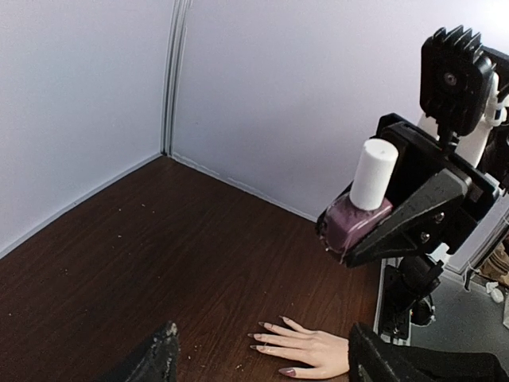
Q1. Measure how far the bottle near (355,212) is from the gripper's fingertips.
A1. approx. 7.1 centimetres

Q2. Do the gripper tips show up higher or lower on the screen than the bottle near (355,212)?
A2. lower

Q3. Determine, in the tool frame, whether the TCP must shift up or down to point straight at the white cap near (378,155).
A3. up

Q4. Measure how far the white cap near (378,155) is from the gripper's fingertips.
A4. approx. 8.6 centimetres

